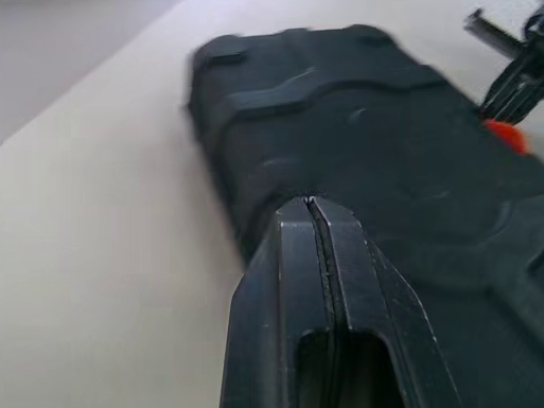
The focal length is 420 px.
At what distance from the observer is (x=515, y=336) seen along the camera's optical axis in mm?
129

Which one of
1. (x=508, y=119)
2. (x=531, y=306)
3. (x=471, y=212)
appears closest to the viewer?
(x=531, y=306)

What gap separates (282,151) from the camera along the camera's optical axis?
7.22 inches

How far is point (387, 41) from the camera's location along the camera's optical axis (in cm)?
26.0

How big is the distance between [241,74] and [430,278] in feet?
0.461

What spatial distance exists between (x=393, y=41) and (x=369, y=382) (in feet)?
0.807

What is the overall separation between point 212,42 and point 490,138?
0.157m

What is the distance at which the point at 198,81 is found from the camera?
229 mm

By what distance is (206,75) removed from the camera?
0.225m

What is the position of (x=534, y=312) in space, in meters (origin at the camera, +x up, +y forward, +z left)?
(-0.035, 0.134, -0.084)

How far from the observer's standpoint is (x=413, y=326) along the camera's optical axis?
0.061m

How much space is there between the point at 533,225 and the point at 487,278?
40mm

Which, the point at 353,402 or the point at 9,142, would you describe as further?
the point at 9,142

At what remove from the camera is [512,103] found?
26.0 cm

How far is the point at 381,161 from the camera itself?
0.609 ft

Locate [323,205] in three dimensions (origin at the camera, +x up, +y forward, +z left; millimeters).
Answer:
(0, 84, -10)

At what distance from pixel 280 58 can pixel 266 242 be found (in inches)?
7.16

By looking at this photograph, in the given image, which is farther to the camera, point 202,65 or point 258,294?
point 202,65

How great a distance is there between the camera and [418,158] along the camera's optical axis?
0.622 feet

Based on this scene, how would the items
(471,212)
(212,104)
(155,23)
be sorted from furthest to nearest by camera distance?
(155,23)
(212,104)
(471,212)

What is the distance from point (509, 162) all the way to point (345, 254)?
6.27 inches

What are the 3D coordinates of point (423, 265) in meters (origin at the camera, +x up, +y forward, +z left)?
(-0.021, 0.145, -0.052)

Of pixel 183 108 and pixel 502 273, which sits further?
pixel 183 108
